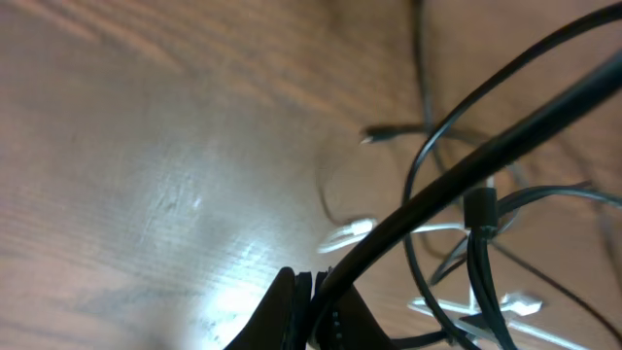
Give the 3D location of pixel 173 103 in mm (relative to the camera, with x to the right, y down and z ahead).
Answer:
(-108, -56, 244)

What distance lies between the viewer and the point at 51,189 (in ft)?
0.804

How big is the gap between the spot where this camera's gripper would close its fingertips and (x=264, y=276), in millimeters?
210

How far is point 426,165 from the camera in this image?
290 mm

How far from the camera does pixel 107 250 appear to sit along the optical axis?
0.264m

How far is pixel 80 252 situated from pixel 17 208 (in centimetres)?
5.6

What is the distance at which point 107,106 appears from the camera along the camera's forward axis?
0.777ft

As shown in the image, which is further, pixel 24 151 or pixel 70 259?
pixel 70 259

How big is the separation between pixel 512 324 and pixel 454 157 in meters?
0.218

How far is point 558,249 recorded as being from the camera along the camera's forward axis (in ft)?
1.109

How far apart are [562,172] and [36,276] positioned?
1.615 ft

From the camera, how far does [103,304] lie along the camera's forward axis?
0.275 metres

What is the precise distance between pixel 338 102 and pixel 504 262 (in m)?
0.247

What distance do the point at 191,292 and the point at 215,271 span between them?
0.096 feet

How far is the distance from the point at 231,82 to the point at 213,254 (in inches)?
5.85

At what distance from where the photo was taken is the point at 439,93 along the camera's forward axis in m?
0.275

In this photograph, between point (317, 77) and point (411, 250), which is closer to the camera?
point (317, 77)

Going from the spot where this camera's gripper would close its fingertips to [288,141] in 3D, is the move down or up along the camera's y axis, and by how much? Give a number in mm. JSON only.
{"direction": "up", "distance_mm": 62}

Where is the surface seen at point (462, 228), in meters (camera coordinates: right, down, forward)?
(0.148, 0.053, 0.313)

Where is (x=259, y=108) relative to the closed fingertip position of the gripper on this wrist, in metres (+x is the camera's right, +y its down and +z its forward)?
(-0.043, -0.088, 0.159)

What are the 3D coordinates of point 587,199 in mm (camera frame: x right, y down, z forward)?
(288, 26, 328)

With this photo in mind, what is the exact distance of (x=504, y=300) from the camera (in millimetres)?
344

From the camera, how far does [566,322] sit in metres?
0.366

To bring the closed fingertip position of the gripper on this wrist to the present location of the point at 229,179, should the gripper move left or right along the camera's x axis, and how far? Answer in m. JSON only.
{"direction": "left", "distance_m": 0.069}
